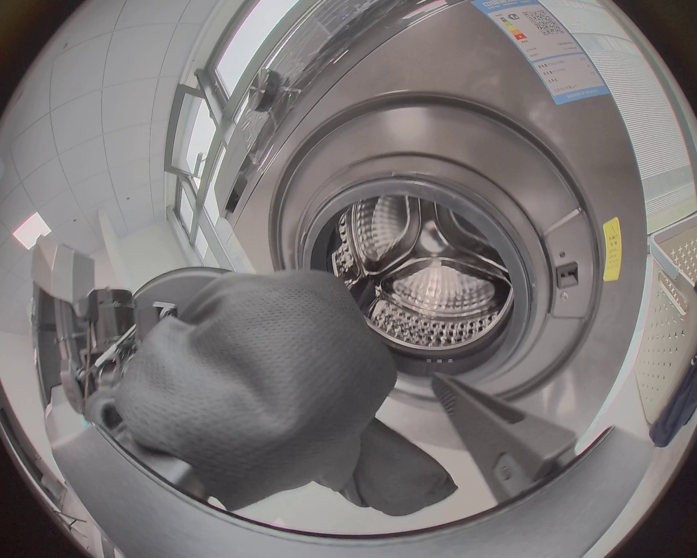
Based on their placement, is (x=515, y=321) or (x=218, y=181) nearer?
(x=515, y=321)

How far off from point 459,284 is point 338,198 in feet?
1.335

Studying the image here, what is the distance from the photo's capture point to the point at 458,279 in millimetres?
452

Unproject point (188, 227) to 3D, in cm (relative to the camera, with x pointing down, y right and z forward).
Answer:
(-93.5, -297.0, 274.1)

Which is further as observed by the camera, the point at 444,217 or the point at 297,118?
the point at 444,217

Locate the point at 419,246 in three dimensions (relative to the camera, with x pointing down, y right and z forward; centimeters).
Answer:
(-8.5, 18.1, 46.7)

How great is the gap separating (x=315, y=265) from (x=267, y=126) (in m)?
0.209

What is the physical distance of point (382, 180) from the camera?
165mm

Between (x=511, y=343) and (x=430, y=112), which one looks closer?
(x=430, y=112)

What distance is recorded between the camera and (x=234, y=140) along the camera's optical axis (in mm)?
238

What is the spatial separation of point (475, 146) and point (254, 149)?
26.4 centimetres

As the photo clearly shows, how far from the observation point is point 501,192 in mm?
119

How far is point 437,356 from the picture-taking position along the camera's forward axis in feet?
1.015

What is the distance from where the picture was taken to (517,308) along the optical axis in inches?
5.78

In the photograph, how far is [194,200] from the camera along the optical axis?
6.890 ft

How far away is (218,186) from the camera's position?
0.322m

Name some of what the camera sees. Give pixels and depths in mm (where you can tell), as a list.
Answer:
- drum (435, 291): 495 mm
- black garment (254, 384)

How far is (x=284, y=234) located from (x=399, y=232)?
309 mm
